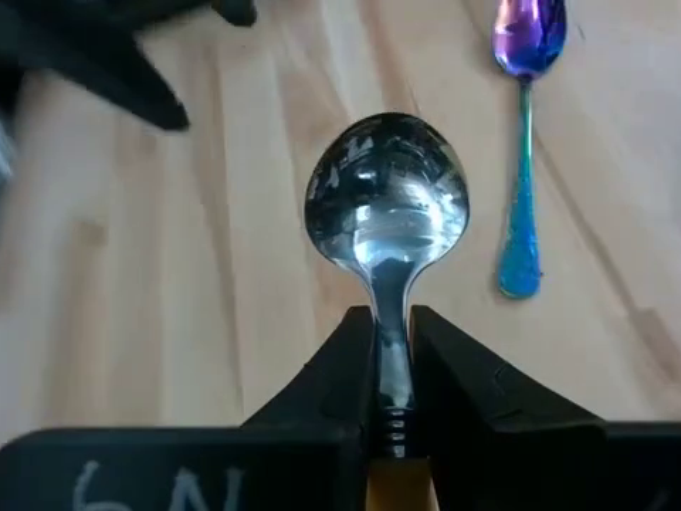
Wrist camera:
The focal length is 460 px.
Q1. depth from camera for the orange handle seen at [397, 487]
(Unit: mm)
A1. 83 mm

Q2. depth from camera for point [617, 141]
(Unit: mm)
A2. 233 mm

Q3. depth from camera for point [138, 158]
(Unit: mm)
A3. 323 mm

